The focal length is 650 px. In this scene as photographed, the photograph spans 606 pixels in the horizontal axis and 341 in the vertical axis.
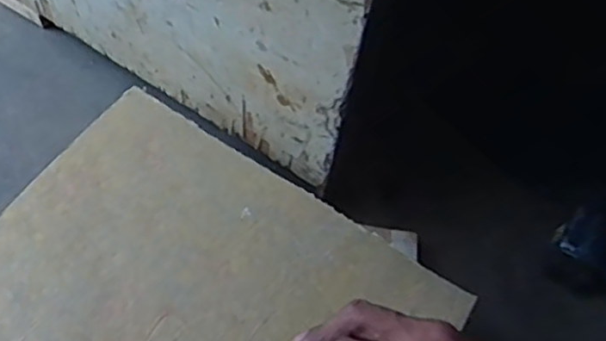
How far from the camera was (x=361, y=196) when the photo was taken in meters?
0.779

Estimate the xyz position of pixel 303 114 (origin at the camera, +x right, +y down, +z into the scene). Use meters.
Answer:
(-0.001, -0.054, 0.628)

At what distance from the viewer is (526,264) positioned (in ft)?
2.525

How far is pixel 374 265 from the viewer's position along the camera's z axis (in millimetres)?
610

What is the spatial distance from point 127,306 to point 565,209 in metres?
0.491

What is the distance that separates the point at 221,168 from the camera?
2.103 feet

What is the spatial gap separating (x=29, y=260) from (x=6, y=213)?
0.054m

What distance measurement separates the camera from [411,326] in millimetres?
408

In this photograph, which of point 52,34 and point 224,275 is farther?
point 52,34

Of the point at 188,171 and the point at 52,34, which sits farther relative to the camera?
the point at 52,34

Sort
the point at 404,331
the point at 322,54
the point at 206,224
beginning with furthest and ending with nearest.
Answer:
the point at 206,224
the point at 322,54
the point at 404,331

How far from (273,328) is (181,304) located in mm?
81

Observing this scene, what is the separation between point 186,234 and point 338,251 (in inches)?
5.49

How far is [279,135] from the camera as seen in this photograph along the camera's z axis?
0.685 meters

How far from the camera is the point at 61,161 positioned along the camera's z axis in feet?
2.023

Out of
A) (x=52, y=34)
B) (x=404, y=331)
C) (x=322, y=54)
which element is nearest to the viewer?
(x=404, y=331)

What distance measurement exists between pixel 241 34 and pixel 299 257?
20.8 centimetres

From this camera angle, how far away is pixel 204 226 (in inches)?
23.78

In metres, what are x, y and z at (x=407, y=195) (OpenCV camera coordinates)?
(0.118, 0.028, 0.786)

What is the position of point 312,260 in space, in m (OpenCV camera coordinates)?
(0.006, 0.080, 0.602)

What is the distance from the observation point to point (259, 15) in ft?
1.812

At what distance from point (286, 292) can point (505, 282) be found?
0.296 meters
